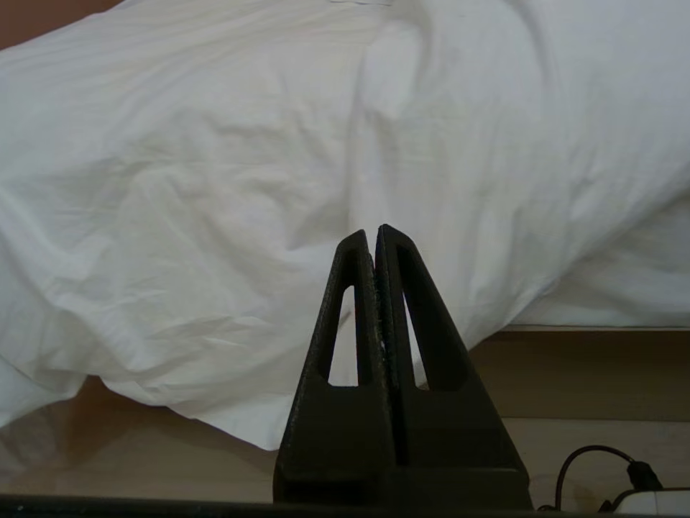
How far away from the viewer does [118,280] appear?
496 millimetres

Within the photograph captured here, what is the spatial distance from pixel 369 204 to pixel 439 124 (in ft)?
0.30

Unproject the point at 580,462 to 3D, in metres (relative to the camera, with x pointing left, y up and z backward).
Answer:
(-0.368, -0.318, -0.730)

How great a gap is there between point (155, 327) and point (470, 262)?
0.33m

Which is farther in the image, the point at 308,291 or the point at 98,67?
the point at 98,67

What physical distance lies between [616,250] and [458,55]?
24.9 cm

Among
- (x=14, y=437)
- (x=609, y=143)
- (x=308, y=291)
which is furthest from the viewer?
(x=14, y=437)

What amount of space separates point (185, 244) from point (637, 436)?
74.7 centimetres

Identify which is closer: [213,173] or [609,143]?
[609,143]

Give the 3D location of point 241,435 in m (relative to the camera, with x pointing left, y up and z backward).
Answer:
(0.121, -0.205, -0.536)

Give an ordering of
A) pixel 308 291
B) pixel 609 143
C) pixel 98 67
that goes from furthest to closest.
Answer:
1. pixel 98 67
2. pixel 308 291
3. pixel 609 143

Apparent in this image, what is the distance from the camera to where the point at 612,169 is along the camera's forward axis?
1.264 feet

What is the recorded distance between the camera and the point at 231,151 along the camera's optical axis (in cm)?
46.6

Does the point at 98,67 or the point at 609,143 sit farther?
the point at 98,67

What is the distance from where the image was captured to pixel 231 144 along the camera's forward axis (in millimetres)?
466

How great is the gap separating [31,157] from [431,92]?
41.8cm

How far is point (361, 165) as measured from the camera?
42.8 centimetres

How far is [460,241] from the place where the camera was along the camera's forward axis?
401 millimetres

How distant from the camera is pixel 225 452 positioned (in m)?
0.80

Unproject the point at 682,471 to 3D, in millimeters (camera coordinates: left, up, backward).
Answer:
(-509, -321, -707)

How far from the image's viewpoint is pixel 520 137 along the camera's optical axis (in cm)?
38.7

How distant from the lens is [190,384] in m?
0.51

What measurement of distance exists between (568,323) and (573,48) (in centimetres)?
29.1
